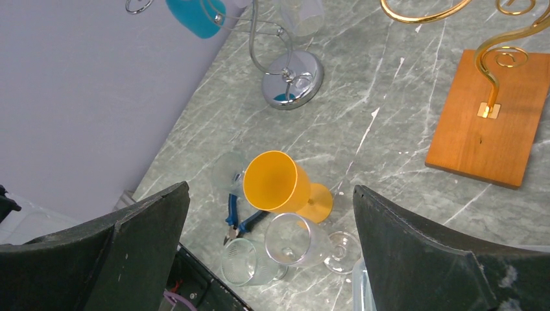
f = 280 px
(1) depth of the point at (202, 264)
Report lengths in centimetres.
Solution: 58.1
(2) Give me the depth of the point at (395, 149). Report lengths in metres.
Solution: 0.486
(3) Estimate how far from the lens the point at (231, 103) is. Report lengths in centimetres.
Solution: 71.0
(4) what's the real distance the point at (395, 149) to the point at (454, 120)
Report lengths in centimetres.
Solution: 9.9
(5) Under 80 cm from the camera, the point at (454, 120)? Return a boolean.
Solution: true
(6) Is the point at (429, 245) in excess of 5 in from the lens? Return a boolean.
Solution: false
